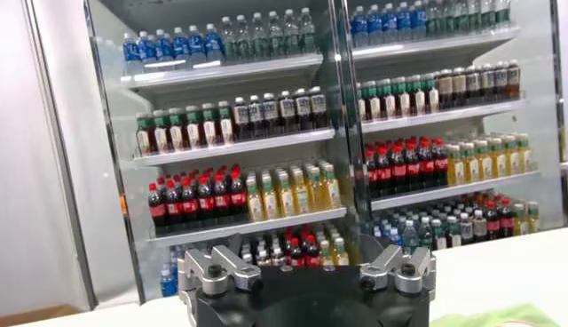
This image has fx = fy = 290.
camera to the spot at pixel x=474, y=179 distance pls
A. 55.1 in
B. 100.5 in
A. 55.1 in

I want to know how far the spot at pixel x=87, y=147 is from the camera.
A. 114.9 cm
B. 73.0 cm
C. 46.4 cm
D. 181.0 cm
D. 181.0 cm

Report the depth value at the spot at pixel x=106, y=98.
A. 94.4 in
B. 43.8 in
B. 43.8 in

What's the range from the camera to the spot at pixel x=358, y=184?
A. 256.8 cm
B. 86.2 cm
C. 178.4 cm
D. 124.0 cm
D. 124.0 cm

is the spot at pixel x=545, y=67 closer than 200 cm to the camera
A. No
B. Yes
B. Yes

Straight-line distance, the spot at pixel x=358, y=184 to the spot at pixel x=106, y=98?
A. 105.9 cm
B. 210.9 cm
A. 105.9 cm

